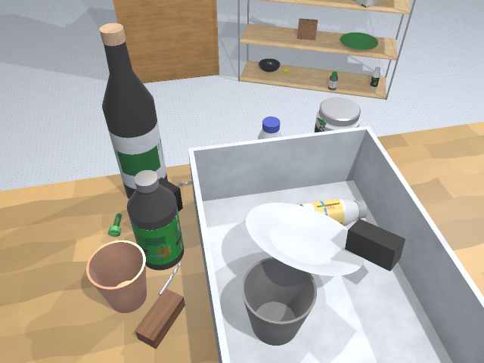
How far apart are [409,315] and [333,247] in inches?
5.55

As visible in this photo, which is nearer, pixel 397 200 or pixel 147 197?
pixel 147 197

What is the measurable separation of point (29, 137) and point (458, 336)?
211.8 centimetres

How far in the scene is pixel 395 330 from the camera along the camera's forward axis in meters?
0.566

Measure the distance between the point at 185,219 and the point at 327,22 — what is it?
274.2 centimetres

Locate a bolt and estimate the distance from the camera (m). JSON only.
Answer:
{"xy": [116, 226], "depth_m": 0.672}

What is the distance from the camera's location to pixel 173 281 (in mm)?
622

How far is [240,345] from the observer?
551mm

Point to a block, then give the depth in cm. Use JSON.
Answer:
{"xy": [374, 244], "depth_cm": 53.2}

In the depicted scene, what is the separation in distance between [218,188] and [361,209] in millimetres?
239

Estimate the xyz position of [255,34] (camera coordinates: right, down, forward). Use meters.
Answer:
(0.079, -0.832, 2.374)

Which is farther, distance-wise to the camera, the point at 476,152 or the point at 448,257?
the point at 476,152

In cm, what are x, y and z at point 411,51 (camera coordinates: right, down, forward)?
(110.8, -85.5, 275.1)

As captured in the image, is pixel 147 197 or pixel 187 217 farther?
pixel 187 217

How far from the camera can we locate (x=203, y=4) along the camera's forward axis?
7.275ft

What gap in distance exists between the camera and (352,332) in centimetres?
56.4

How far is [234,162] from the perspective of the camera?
2.238 feet

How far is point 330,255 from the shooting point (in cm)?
56.4

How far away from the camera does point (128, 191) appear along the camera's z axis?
2.355 feet
